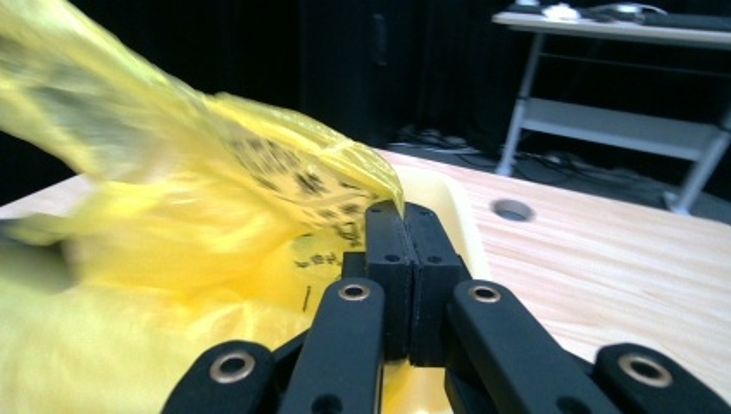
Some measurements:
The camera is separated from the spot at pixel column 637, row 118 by 159 centimeters.
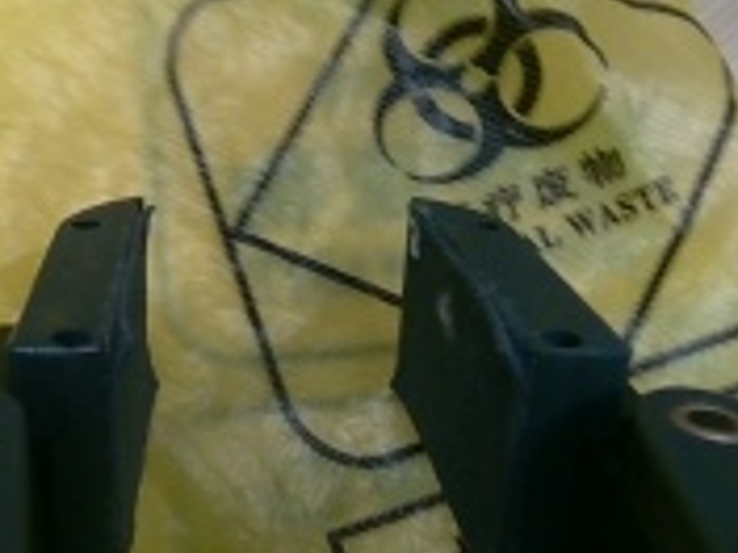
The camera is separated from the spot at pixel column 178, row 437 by 9 centimeters.
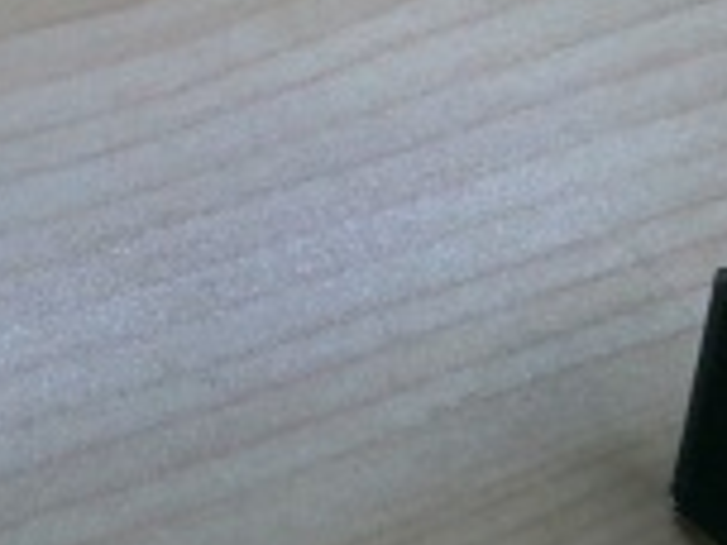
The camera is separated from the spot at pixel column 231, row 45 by 12 centimeters.
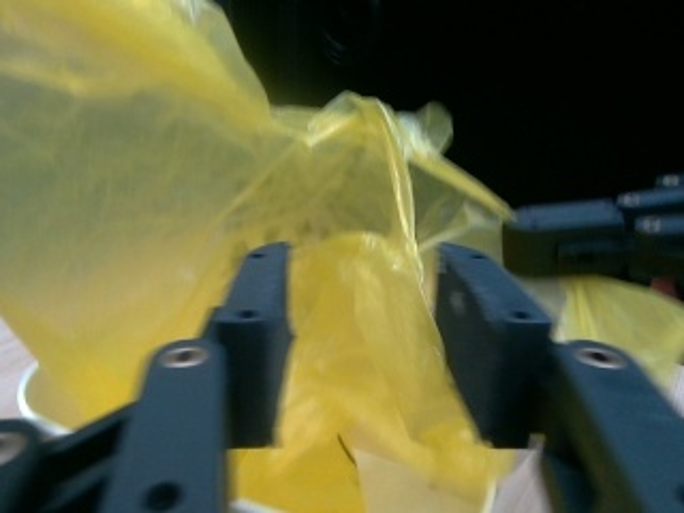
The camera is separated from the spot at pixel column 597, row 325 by 19 centimeters.
